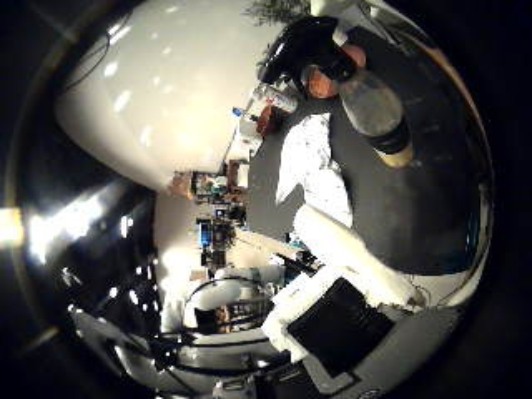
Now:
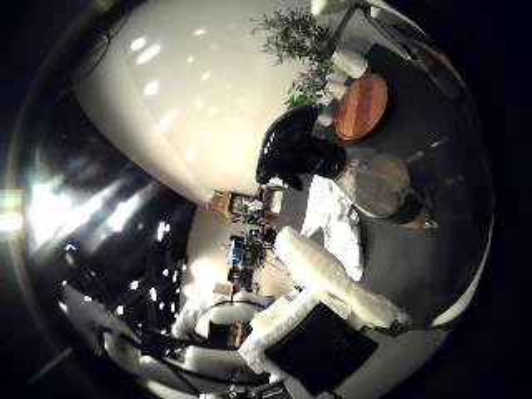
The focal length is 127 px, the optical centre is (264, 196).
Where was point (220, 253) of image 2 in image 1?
[188, 239]
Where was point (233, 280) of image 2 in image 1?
[207, 264]
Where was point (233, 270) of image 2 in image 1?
[205, 254]
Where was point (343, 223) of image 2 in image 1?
[326, 172]
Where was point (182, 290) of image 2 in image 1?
[159, 285]
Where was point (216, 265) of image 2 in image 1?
[187, 252]
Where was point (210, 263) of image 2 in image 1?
[180, 251]
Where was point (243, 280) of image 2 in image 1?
[217, 262]
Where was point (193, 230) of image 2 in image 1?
[157, 219]
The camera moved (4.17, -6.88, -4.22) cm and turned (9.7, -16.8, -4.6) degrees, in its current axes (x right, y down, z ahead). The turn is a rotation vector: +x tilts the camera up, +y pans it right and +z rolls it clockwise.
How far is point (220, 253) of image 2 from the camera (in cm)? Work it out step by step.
In image 1: (188, 239)
Lens distortion: too large to triangulate
Estimated depth ≈ 535.5 cm
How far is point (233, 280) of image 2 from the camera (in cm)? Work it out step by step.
In image 1: (207, 264)
Lens distortion: too large to triangulate
Estimated depth ≈ 489.3 cm
